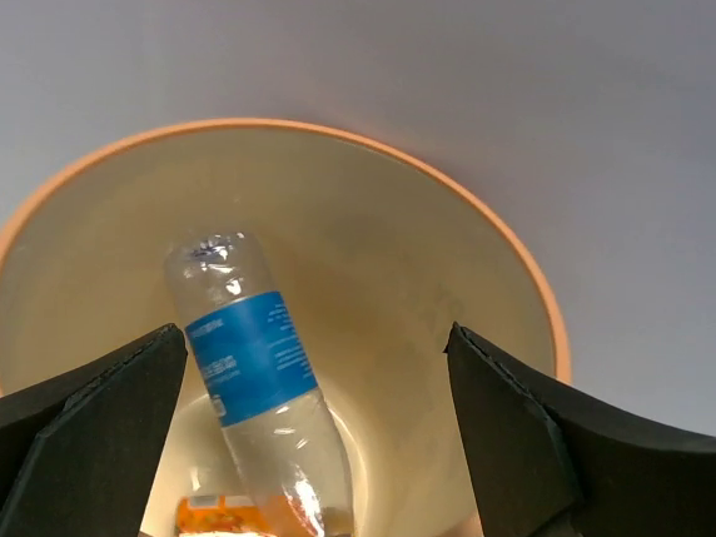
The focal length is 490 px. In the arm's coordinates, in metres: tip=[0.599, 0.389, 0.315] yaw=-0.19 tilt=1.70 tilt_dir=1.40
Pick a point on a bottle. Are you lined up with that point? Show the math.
Bottle: at (281, 434)
Going straight down, the gripper lands at: (273, 514)
Gap right in the image ≈ -0.001 m
Gap up in the image ≈ 0.031 m
Image right, in the arm's axes = (cos(yaw), sin(yaw)) = (cos(-0.19), sin(-0.19)) = (0.982, -0.189)
Image up, in the arm's axes = (-sin(yaw), cos(yaw)) = (0.189, 0.982)
Move = gap right * image right + gap up * image up = -0.001 * (0.982, -0.189) + 0.031 * (0.189, 0.982) = (0.005, 0.031) m
Target = tip + move = (0.599, 0.389) + (0.005, 0.031) = (0.604, 0.420) m
Length of the move = sqrt(0.005^2 + 0.031^2) = 0.031 m
Lined up (within 0.02 m)? 0.031 >= 0.02, so no
